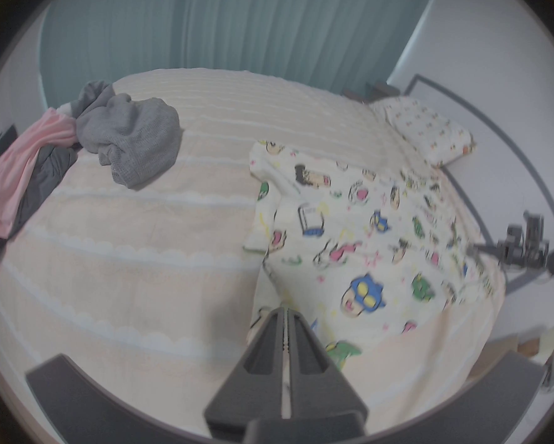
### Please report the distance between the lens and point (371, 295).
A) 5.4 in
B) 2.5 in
A

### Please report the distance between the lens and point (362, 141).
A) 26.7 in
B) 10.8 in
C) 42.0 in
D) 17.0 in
D

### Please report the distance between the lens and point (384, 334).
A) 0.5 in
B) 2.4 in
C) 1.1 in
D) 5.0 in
D

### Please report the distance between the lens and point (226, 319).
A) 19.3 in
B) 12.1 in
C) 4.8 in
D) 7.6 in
C

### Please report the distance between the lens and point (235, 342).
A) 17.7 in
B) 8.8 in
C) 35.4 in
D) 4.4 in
D

